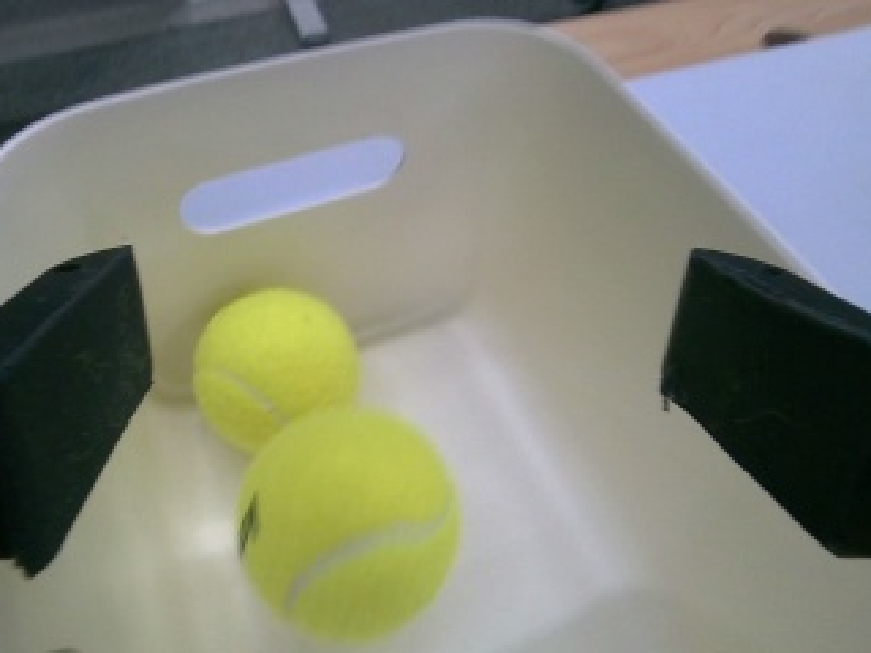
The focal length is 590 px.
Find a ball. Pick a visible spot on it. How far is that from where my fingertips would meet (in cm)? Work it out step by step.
Where the fingertips would meet: pixel (395, 301), depth ≈ 10.8 cm
Ball: pixel (276, 349), depth ≈ 23.0 cm
Forward = object depth − fingertip depth = 23.0 − 10.8 = 12.2 cm
Right of the fingertips ≈ -4.1 cm
Down from the fingertips ≈ 1.3 cm
Distance = √(forward² + right² + down²) = √(12.2² + (-4.1)² + 1.3²) = 12.9 cm
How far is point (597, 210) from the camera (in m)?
0.196
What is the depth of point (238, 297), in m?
0.242
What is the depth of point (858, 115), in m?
0.402
